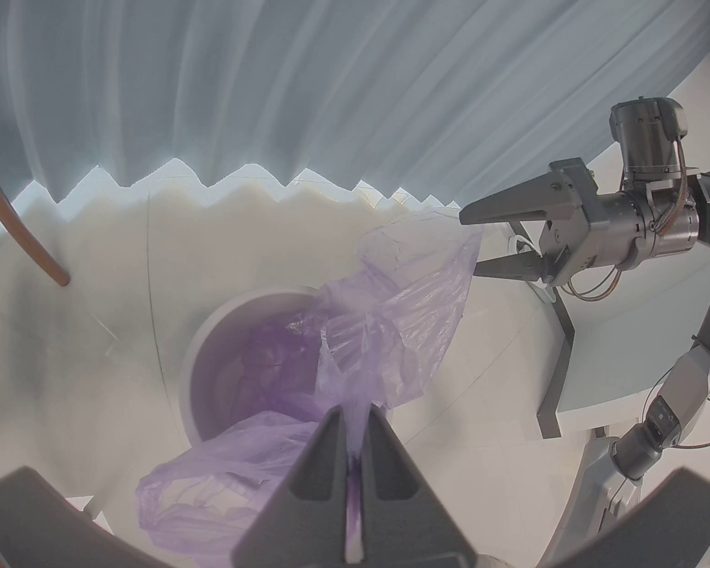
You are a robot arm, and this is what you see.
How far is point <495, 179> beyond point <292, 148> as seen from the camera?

18.5 inches

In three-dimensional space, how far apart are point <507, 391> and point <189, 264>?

42.7 inches

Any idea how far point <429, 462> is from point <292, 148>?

32.7 inches

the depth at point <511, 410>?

29.5 inches

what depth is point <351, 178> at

27.4 inches

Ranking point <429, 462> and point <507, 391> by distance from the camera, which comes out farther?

Point <507, 391>

